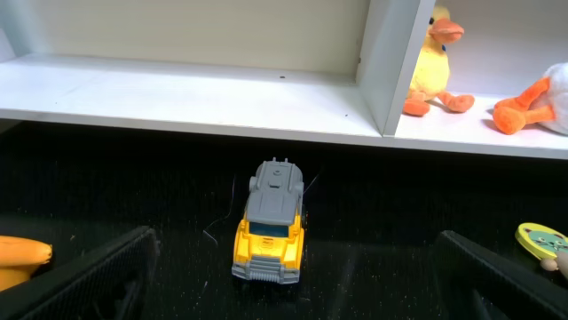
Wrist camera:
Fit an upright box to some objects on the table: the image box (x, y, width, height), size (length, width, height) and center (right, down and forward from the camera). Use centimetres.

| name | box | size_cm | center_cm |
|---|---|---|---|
| yellow toy truck | [232, 158, 73, 126] | [9.3, 5.5, 7.1] | [-1.0, 6.1, 26.2] |

